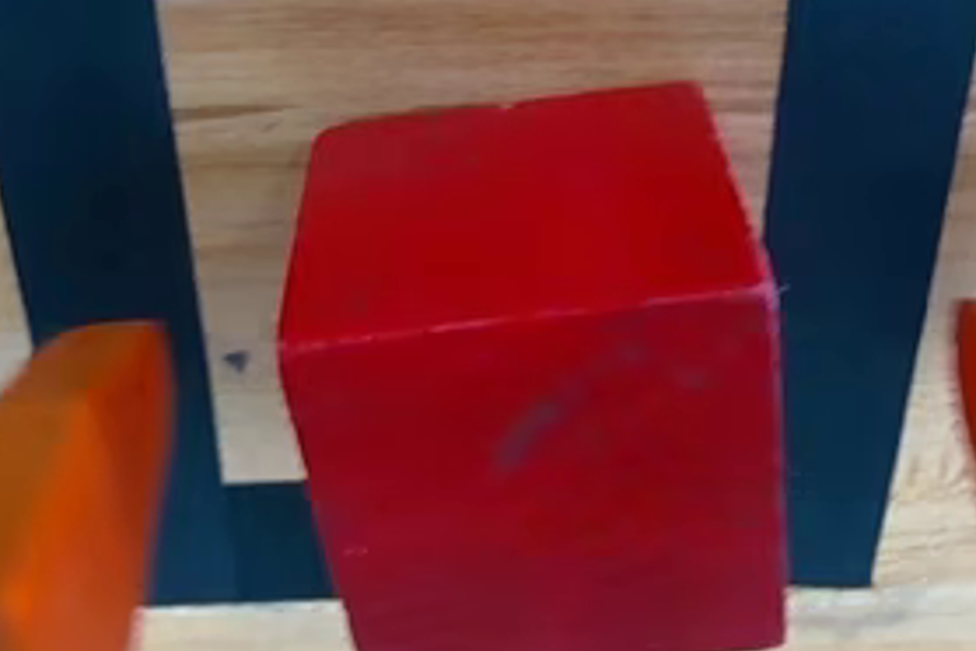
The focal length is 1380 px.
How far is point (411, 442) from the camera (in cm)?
10.9
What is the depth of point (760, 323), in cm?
10.7
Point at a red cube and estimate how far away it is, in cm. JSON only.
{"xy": [529, 355], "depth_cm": 10.6}
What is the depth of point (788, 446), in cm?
16.5
